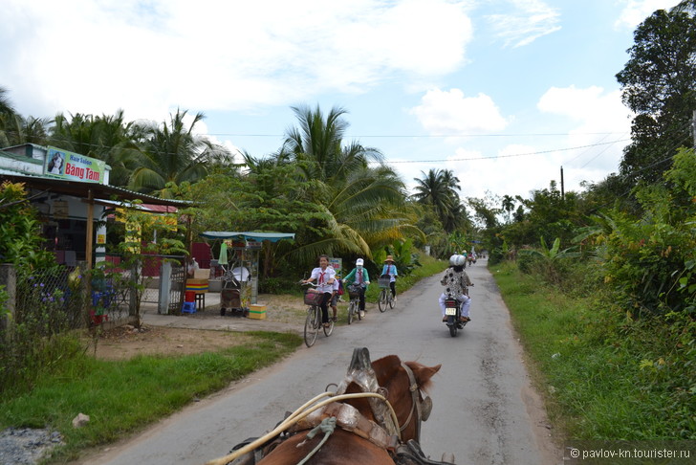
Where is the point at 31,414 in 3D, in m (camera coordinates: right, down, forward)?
(-2.92, 1.68, 4.39)

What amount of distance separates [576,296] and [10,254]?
12.9 meters

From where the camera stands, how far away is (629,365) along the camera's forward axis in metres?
5.61

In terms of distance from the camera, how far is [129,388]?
531 cm

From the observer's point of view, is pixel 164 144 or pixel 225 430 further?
pixel 164 144

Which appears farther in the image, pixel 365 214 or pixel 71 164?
pixel 365 214

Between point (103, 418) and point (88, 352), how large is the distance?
2.76 m

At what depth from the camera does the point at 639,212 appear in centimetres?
2211

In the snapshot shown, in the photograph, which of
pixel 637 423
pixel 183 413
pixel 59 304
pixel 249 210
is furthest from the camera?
pixel 249 210

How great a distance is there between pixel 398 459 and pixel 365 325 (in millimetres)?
8910

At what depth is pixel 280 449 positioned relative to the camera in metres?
1.86

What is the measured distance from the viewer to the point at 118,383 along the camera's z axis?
548 cm

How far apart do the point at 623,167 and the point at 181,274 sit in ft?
69.3

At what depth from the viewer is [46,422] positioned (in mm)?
4320

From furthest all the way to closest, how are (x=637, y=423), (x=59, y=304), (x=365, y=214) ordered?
(x=365, y=214)
(x=59, y=304)
(x=637, y=423)

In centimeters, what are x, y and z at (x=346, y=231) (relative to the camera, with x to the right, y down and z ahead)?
(-5, -5, 1730)

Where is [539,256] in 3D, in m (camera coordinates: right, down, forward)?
(7.78, 0.99, 19.31)

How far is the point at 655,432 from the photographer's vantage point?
12.9ft

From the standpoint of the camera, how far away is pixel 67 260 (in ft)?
39.1

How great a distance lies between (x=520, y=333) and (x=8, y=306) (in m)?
8.78

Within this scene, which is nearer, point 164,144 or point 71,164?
point 71,164

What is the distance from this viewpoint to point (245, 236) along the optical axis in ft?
38.0

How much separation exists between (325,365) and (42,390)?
3.59 meters
